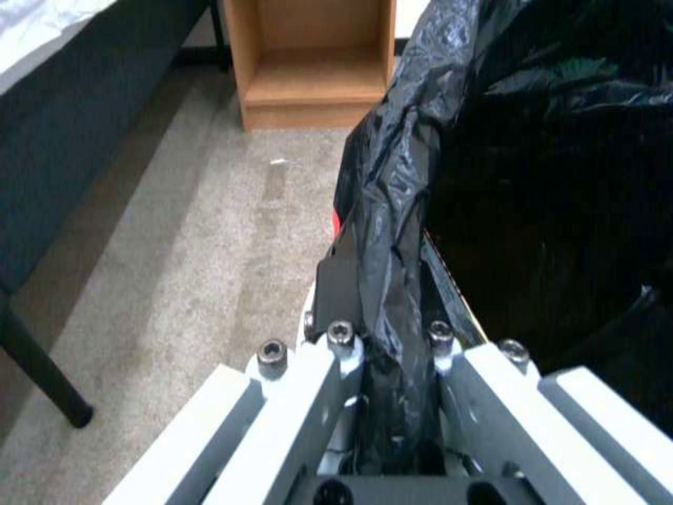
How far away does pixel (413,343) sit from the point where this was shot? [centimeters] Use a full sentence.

From the viewpoint of this photo, pixel (413,343) is 9.0 cm away.

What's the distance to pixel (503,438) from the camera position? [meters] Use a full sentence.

Pixel (503,438) is at a depth of 0.071 m.

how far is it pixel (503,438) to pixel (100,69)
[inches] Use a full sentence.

Going straight from pixel (503,438) to pixel (100,69) covers 24.4 in.

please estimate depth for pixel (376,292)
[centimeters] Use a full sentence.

Along the camera's viewing axis, pixel (376,292) is 9.6 cm out.

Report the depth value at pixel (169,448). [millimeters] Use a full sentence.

In this image, the depth of pixel (169,448) is roughly 65 mm.

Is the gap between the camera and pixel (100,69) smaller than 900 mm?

yep

